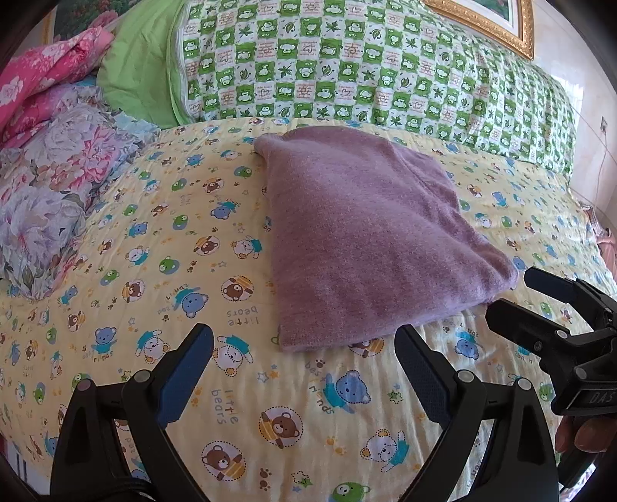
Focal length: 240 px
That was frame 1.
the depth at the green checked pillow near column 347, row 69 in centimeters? 36.9 cm
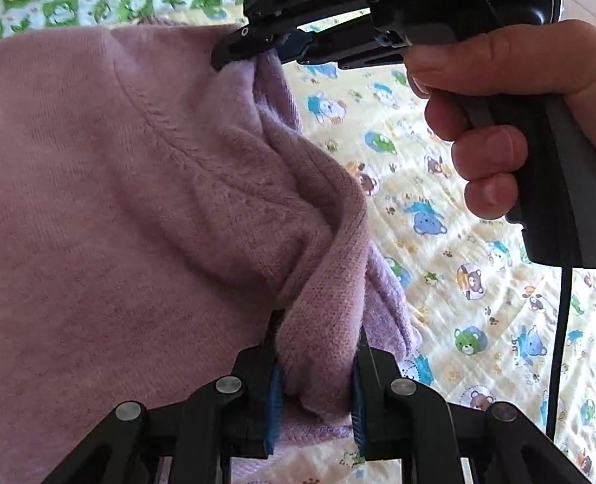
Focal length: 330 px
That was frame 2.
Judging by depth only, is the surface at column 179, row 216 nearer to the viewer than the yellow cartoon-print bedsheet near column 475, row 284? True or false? true
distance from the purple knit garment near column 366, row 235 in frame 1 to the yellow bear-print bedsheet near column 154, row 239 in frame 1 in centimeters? 26.9 cm
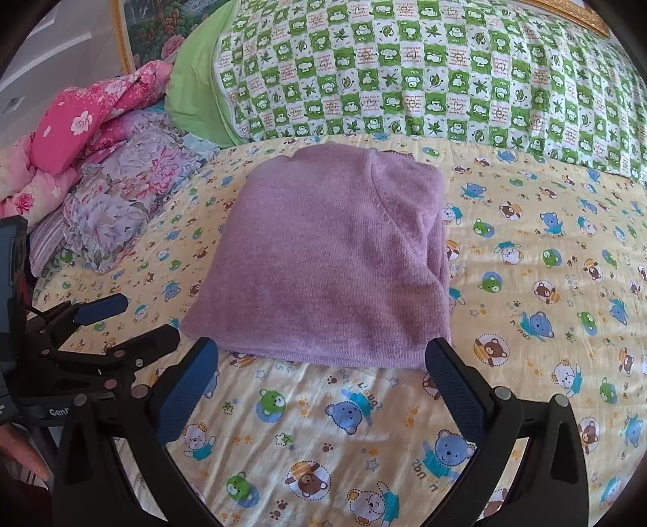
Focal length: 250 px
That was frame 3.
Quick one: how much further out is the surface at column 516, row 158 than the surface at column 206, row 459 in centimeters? 14.7 cm
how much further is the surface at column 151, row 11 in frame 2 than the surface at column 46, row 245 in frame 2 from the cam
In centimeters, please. 16.7 cm
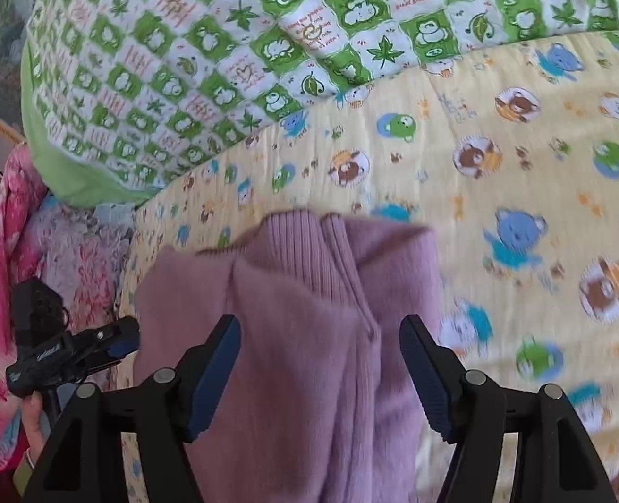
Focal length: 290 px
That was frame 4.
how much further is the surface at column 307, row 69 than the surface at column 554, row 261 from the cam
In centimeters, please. 11.1 cm
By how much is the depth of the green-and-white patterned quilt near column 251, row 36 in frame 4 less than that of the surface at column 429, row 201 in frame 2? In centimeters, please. 8.3 cm
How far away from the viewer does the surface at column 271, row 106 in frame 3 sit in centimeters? 45.6 cm
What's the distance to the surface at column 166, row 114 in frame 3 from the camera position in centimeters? 52.8 cm
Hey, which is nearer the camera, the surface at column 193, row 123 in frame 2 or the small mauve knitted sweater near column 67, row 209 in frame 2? the small mauve knitted sweater near column 67, row 209 in frame 2
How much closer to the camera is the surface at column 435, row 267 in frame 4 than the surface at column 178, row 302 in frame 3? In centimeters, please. 11.2 cm
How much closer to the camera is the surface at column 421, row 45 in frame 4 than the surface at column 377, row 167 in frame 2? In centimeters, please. 11.1 cm
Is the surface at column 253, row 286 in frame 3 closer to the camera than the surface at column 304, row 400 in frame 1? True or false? false
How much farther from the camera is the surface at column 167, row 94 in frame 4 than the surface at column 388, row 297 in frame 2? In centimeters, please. 10.6 cm
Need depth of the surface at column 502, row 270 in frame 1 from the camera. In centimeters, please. 18.7 cm
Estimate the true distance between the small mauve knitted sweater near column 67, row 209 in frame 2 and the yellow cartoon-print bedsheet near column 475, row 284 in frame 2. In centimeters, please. 28.2 cm
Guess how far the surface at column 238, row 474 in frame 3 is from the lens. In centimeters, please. 13.4 cm
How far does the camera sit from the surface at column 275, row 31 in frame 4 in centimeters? 18.7 cm
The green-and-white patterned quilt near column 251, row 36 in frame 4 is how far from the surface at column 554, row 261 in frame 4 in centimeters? 27.0 cm
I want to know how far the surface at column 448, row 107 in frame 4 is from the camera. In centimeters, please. 16.9 cm
